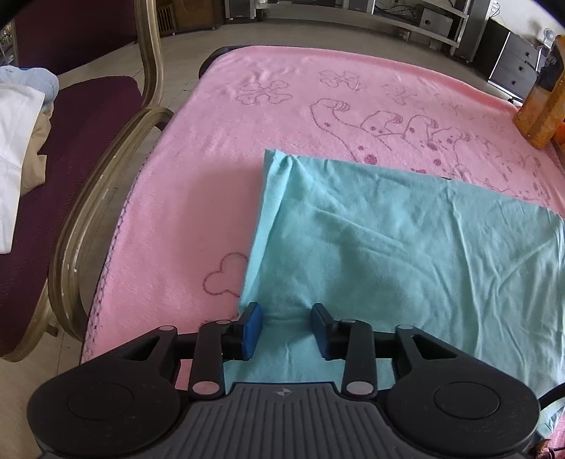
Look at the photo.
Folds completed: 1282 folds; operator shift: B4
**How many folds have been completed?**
1282 folds

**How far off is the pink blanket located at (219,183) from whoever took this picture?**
The pink blanket located at (219,183) appears at a camera distance of 0.211 meters.

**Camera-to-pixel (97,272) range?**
From the lens, pixel (97,272) is about 0.185 meters away.

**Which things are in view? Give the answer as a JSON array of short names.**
["teal cloth", "pink printed cloth", "black gripper with blue fingertips", "chair with dark maroon seat", "white cloth", "beige cloth", "amber object at the right edge", "shelf in the background"]

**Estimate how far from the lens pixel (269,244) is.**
The z-distance from the camera to pixel (269,244) is 0.171 meters.

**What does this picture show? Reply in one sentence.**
A black gripper with blue fingertips is over a teal cloth lying on a larger pink cloth with printed outlines, with a chair to the left.

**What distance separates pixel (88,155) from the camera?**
Measured from the camera, pixel (88,155) is 0.190 meters away.

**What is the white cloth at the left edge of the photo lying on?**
The white cloth is on the chair with the dark maroon seat.

